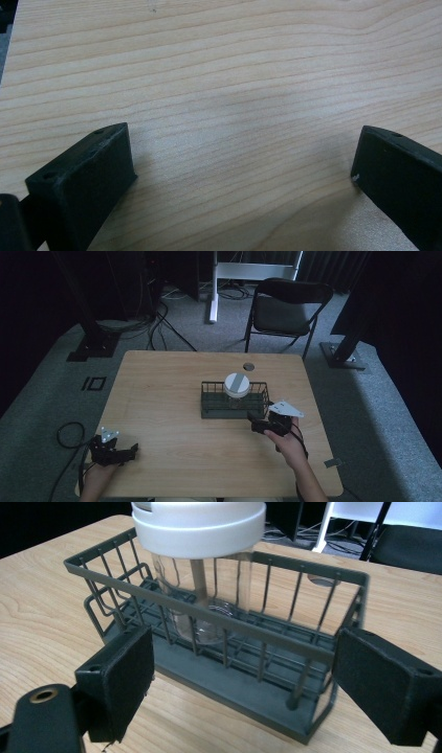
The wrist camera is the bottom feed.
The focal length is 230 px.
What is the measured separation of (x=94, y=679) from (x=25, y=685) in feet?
0.76

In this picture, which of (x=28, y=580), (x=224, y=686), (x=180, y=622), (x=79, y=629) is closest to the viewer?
(x=180, y=622)

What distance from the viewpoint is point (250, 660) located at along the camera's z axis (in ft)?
0.68

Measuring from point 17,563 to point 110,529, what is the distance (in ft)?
0.64

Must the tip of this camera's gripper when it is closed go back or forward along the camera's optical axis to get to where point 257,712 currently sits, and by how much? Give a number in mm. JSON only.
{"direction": "forward", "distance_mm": 69}

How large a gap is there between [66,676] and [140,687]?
0.643 feet

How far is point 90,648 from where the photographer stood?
0.26 metres

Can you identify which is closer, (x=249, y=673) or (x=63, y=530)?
(x=249, y=673)

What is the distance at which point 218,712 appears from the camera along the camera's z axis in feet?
0.65

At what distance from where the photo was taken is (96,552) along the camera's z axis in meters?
0.21

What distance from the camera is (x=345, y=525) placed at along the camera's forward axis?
1.80 metres

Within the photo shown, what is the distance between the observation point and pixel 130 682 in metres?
0.07

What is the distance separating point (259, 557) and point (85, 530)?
1.637 ft

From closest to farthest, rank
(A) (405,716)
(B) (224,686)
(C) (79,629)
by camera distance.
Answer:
1. (A) (405,716)
2. (B) (224,686)
3. (C) (79,629)

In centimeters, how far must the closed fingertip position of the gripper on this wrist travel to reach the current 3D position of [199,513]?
6.8

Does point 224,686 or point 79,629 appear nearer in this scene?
point 224,686

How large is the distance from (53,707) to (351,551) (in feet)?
6.46

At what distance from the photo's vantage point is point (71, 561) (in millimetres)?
196

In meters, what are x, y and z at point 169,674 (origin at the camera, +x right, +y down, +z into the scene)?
(-0.050, 0.046, 0.221)

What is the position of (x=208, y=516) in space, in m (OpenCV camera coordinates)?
(-0.006, -0.058, 0.118)

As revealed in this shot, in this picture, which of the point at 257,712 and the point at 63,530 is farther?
the point at 63,530

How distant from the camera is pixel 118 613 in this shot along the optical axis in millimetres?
234

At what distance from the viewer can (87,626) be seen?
0.28 meters

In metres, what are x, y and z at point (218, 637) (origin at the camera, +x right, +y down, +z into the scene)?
(-0.002, 0.008, 0.185)

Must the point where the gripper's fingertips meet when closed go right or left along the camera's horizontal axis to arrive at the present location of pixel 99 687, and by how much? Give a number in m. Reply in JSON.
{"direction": "left", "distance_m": 0.042}

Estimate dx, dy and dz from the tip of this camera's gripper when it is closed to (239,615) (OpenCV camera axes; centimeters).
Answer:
(0.6, -1.6, 6.4)

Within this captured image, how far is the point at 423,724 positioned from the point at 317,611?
0.24 metres
